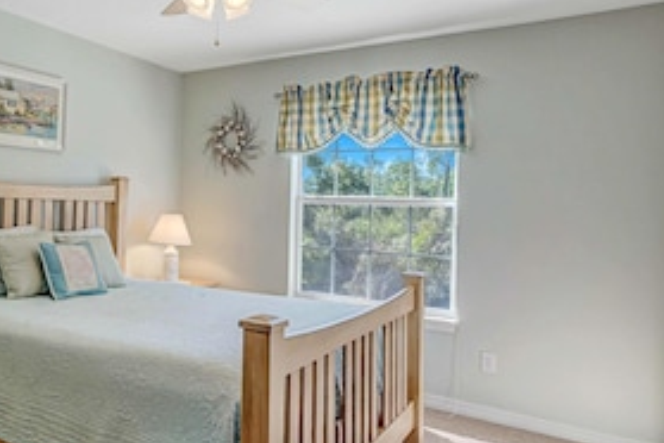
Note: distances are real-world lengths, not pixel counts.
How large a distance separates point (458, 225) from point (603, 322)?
0.94 metres

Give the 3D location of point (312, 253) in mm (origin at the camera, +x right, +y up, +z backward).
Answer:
(-199, -245, -4147)

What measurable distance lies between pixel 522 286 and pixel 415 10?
1.76m

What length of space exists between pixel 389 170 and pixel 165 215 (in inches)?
70.1

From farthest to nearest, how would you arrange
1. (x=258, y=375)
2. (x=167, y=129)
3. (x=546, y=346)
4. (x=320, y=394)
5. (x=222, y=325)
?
1. (x=167, y=129)
2. (x=546, y=346)
3. (x=222, y=325)
4. (x=320, y=394)
5. (x=258, y=375)

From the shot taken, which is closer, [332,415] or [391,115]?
[332,415]

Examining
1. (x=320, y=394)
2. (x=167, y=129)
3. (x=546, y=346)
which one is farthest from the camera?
(x=167, y=129)

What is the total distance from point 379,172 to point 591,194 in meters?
1.29

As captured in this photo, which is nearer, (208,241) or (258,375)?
(258,375)

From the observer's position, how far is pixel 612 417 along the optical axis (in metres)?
3.30

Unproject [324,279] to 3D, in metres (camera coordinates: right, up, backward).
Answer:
(-0.11, -0.44, -4.11)

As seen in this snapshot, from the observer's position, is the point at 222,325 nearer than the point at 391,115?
Yes

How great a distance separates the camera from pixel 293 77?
4.09 metres

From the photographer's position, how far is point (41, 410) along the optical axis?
5.99 ft

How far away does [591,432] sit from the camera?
335cm

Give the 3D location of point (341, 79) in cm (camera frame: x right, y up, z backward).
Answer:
(2, 101, -392)

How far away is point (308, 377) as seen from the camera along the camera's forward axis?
1.71m

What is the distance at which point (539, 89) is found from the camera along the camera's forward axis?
136 inches

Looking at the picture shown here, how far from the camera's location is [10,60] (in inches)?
118

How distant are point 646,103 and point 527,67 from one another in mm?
638

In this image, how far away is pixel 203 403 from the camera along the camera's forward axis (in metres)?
1.55

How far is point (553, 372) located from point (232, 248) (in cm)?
235

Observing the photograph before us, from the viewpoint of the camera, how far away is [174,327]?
2.16 meters
